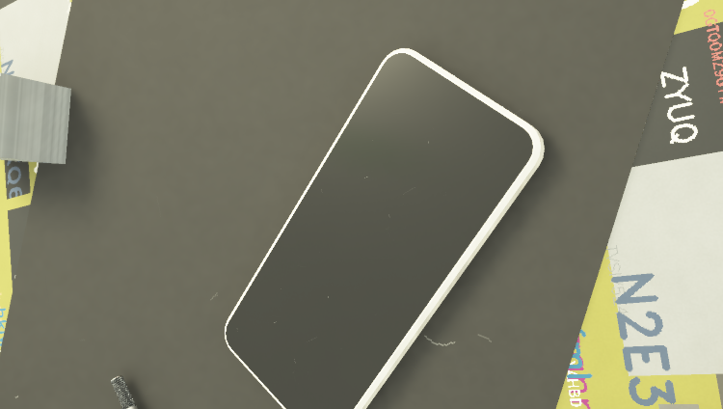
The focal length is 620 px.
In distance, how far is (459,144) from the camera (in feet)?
0.692

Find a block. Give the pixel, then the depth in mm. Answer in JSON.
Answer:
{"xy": [7, 118], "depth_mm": 298}

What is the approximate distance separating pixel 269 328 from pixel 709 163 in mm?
165

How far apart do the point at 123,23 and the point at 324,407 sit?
210 mm

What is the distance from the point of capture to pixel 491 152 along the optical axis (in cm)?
20.6

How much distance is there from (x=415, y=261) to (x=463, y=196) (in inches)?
1.13

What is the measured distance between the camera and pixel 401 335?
21.9 centimetres

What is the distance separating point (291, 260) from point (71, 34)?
0.619 feet

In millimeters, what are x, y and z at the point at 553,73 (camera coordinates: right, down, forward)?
(63, -43, 205)

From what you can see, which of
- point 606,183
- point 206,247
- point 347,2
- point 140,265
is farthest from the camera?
point 140,265

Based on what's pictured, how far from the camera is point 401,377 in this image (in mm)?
227

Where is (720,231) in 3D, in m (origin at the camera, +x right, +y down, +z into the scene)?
(0.104, 0.008, 0.180)

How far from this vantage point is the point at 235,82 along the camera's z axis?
271mm

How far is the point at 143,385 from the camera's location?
0.293 metres

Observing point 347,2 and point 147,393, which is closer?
point 347,2

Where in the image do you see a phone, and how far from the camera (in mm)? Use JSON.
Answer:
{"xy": [379, 240], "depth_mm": 225}

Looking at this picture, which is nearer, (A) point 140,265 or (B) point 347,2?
(B) point 347,2

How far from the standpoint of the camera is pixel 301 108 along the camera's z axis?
25.4 cm

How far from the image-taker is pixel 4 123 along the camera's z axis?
0.976 ft
